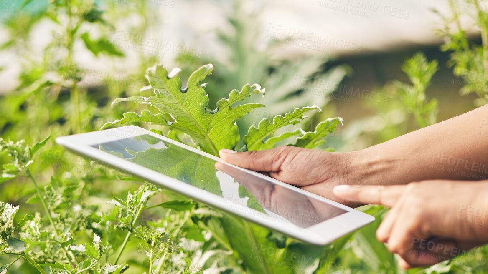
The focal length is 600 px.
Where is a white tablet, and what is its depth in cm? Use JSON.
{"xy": [220, 182], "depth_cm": 44.0}
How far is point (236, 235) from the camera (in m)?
0.539
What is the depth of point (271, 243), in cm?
53.4
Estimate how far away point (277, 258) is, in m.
0.546
